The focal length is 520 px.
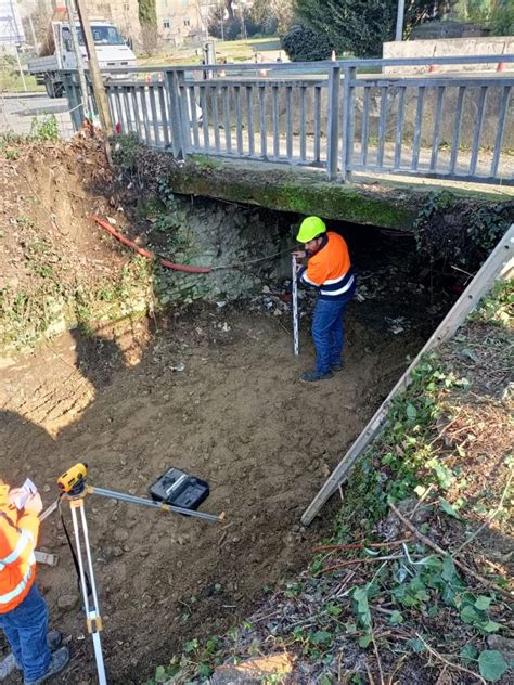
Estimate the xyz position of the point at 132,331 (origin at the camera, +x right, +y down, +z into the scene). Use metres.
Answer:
(-1.68, -0.15, 6.97)

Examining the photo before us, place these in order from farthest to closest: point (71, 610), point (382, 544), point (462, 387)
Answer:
point (71, 610) → point (462, 387) → point (382, 544)

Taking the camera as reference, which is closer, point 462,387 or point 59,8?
point 462,387

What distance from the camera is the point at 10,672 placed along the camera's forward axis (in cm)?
373

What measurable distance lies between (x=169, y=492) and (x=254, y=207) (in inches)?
190

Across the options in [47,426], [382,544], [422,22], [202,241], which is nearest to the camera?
[382,544]

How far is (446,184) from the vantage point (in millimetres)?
5824

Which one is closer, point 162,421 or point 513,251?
point 513,251

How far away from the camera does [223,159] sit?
24.2 ft

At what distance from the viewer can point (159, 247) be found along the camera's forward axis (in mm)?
7352

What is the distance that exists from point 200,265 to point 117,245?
121 centimetres

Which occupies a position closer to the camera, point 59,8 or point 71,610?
point 71,610

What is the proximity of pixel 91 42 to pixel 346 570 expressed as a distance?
7.06 metres

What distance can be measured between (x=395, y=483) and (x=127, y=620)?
2.49 meters

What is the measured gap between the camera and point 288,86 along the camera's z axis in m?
5.91

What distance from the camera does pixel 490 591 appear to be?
225cm

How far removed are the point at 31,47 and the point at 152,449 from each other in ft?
103

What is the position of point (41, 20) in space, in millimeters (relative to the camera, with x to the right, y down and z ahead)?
(-13200, -19784, 31594)

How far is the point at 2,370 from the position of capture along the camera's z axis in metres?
6.05

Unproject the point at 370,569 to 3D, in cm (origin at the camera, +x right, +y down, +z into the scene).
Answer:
(57, 115, 260)

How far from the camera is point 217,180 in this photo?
6.79 metres

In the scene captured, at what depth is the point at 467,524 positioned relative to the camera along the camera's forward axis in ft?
8.38

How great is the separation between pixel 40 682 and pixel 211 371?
12.5 ft
